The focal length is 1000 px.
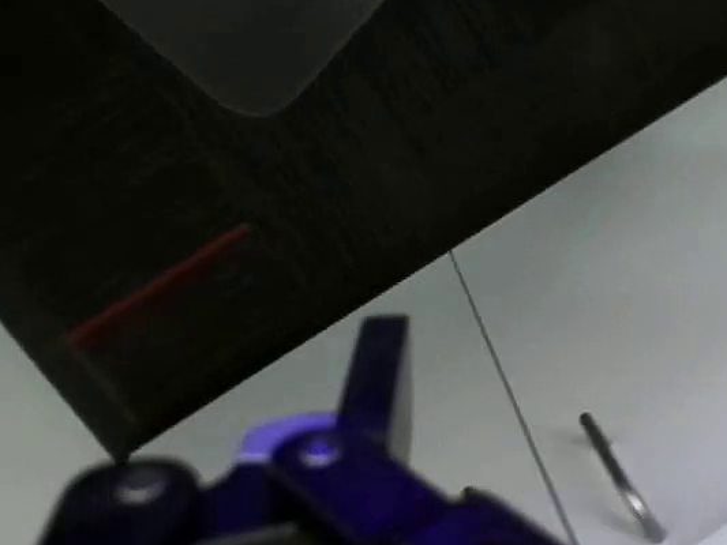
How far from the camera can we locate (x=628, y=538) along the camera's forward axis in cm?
49.0

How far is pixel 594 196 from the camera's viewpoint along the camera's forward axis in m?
1.051

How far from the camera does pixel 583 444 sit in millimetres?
599

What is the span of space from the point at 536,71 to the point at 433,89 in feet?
0.455

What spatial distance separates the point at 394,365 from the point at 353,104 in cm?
119.2

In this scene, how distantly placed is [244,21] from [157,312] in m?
1.013

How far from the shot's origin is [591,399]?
25.48 inches

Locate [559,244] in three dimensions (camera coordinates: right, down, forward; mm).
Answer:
(196, -28, 980)

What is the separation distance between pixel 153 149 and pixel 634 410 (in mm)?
879

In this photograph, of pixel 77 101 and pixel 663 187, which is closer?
pixel 663 187

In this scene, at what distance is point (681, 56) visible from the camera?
1285mm

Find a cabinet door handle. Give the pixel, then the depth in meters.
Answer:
(622, 477), 0.492 meters

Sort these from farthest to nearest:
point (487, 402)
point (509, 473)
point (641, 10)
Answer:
point (641, 10), point (487, 402), point (509, 473)

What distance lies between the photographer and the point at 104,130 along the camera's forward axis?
1317 mm

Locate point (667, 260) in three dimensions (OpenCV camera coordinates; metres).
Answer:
(0.240, -0.009, 0.768)

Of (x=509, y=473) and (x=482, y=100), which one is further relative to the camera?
(x=482, y=100)

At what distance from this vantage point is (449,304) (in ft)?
3.344

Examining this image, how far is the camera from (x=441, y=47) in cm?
128.7
